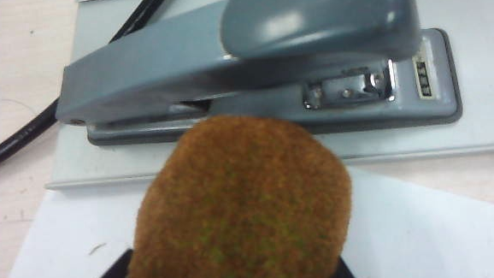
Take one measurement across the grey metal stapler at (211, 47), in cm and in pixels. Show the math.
Real size ~ 12.3 cm
Endpoints: (79, 59), (438, 29)
Size in pixels = sqrt((438 - 79)**2 + (59 - 29)**2) = 360 px
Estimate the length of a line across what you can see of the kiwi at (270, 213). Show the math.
Real size ~ 4.9 cm
Endpoints: (138, 213), (349, 213)
Size in pixels = 349 - 138 = 211 px
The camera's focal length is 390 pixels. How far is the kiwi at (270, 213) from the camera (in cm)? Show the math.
Distance from the camera = focal length * real size / size in pixels = 390 * 4.9 / 211 = 9.1 cm
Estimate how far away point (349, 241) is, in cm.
12.5
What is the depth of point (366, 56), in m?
0.09
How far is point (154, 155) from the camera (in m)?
0.15
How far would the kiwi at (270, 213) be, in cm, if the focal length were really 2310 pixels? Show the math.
Distance from the camera = focal length * real size / size in pixels = 2310 * 4.9 / 211 = 53.6 cm
